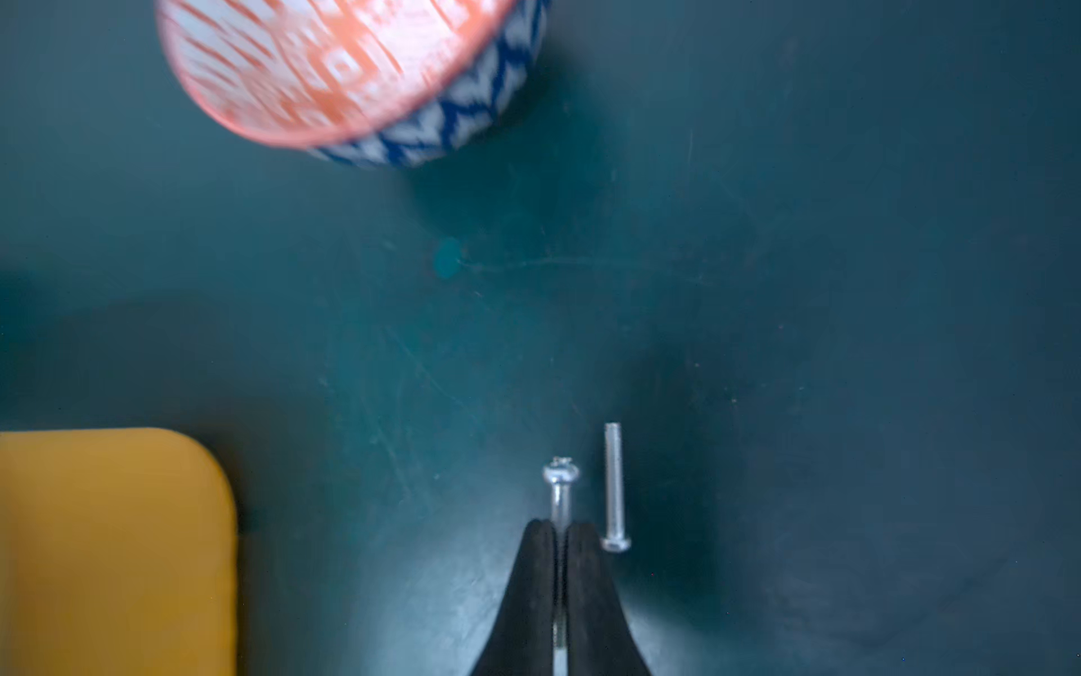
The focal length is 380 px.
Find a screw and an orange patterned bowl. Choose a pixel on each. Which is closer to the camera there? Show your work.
Screw: at (617, 543), depth ≈ 11.5 cm
Orange patterned bowl: at (354, 80), depth ≈ 13.7 cm
Depths: 11.5 < 13.7
Closer to the camera: screw
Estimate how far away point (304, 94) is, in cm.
12.4
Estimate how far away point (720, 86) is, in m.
0.13
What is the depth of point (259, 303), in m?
0.16
